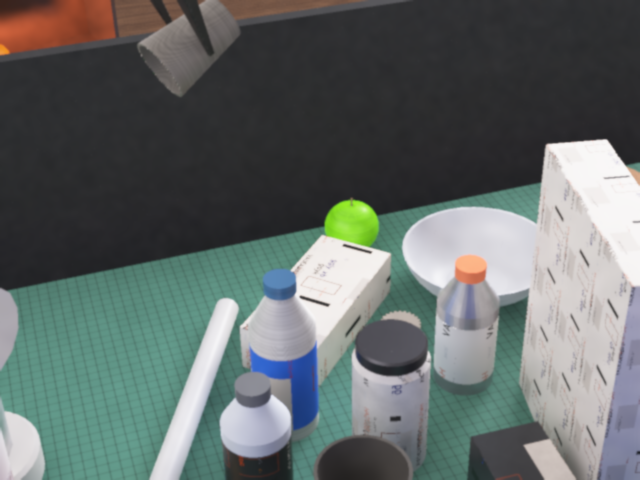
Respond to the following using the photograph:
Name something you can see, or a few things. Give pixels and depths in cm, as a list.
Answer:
- bottle [466,329]: 102.1 cm
- jar [392,385]: 90.9 cm

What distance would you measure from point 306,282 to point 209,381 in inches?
6.09

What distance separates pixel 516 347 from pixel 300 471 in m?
0.28

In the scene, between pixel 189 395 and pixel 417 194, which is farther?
pixel 417 194

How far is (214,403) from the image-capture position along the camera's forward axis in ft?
3.50

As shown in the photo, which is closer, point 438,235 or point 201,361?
point 201,361

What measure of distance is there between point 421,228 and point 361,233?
7.0 cm

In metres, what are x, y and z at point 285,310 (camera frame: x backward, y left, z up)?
(-0.950, 0.031, -0.063)

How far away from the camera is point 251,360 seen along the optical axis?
98.9 centimetres

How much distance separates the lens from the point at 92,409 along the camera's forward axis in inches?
41.86

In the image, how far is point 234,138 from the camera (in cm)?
135.1

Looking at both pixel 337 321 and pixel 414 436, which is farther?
pixel 337 321

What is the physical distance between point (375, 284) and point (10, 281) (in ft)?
1.62

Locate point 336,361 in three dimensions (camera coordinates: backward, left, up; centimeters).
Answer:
(-111.0, -1.7, -12.6)

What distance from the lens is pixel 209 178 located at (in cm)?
137.1

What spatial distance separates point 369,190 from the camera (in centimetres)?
146.2

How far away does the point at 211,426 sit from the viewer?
3.412 ft

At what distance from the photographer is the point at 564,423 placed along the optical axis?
94.1cm
